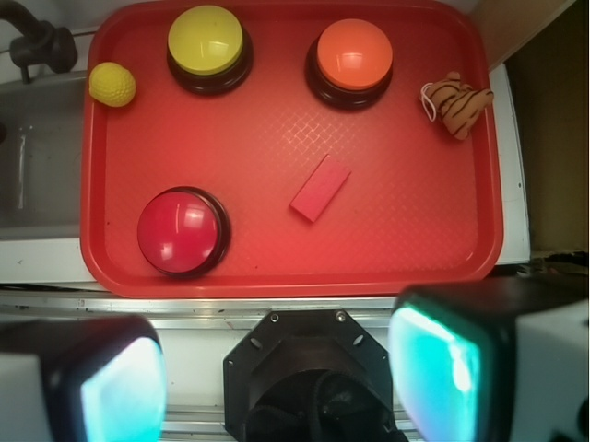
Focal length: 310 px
Which one, the striped tiger toy or the yellow ball, is not the leftmost of the two? Answer: the striped tiger toy
Which direction, left or right from the camera's perspective, does the yellow ball travel if someone pushes it directly toward the striped tiger toy? Answer: right
If this photo were flipped upside down, would the red button at (183, 232) appear below the yellow button at (207, 48)? Answer: no
Counting items across the picture from one side, which side, left or right, should you count from for the orange button at (349, 63) to be counted after the yellow button at (207, 48)? Answer: left
